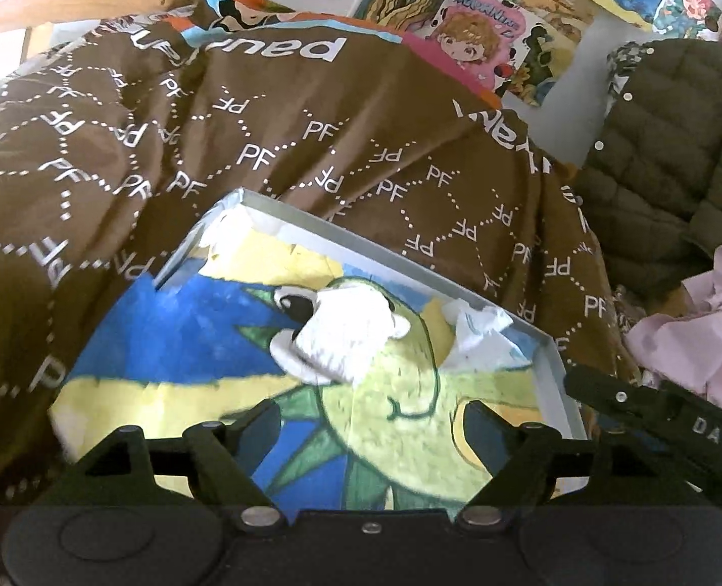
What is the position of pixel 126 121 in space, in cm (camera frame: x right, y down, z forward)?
(-21.9, -16.3, 27.6)

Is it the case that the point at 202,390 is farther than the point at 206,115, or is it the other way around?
the point at 206,115

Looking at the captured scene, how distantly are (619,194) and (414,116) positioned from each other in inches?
18.12

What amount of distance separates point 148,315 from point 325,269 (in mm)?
165

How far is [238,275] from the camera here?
0.911ft

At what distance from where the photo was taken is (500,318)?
324 mm

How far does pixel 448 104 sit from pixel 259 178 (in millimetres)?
286

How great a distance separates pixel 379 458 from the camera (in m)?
0.22

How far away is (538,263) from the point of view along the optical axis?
436 millimetres

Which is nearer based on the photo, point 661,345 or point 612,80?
point 661,345

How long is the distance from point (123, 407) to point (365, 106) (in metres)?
0.38

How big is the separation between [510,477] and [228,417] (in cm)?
17.1

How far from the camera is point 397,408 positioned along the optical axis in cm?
25.9

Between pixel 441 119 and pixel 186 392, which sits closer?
pixel 186 392

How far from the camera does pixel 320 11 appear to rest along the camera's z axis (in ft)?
2.34

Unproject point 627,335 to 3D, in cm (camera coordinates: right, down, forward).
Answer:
(40.2, 5.8, 46.7)

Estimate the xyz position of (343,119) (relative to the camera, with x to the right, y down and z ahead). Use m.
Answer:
(-0.020, -0.190, 0.382)

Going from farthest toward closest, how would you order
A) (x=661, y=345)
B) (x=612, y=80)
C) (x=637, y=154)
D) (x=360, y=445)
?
1. (x=612, y=80)
2. (x=637, y=154)
3. (x=661, y=345)
4. (x=360, y=445)

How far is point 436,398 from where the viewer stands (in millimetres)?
281

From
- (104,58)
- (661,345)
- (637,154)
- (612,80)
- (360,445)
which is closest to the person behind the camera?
(360,445)

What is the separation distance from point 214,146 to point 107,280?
179 mm

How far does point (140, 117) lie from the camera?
0.29m

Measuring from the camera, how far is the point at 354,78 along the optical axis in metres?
0.41
